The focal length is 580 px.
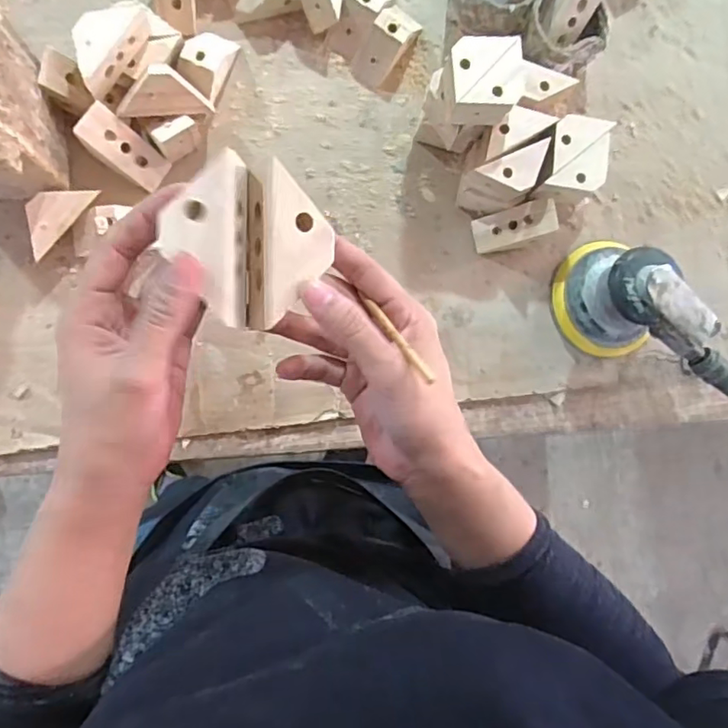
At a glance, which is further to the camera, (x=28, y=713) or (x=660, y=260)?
(x=660, y=260)

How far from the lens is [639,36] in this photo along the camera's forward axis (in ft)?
2.091

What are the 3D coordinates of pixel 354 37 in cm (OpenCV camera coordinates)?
(-1.0, -32.6, 57.6)

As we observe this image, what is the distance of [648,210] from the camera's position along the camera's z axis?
62.7 centimetres

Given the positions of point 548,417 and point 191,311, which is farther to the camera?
point 548,417

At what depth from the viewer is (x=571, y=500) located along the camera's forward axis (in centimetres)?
145.7

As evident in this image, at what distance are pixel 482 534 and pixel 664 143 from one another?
52.7 centimetres

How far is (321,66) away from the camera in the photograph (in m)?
0.586

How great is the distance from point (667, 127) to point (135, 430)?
2.096 feet

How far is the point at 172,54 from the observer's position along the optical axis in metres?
0.535

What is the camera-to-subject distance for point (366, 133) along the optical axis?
1.925ft

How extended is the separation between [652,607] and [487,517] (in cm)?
146.1

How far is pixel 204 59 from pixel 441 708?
0.554 metres

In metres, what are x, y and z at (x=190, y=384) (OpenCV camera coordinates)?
(-0.168, 0.020, 0.559)

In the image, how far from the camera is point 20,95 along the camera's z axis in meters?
0.458

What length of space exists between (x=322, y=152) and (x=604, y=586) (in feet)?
1.513

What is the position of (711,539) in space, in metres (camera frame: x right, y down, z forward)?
(0.924, 0.468, 1.533)

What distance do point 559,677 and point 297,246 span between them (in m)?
0.214

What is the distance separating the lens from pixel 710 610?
5.021 ft

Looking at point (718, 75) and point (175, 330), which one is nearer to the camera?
point (175, 330)

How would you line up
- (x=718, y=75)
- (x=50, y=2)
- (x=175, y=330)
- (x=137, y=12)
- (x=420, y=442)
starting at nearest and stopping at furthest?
(x=175, y=330)
(x=420, y=442)
(x=137, y=12)
(x=50, y=2)
(x=718, y=75)

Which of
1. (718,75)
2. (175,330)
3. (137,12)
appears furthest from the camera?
(718,75)

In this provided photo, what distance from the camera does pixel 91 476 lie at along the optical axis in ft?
0.903
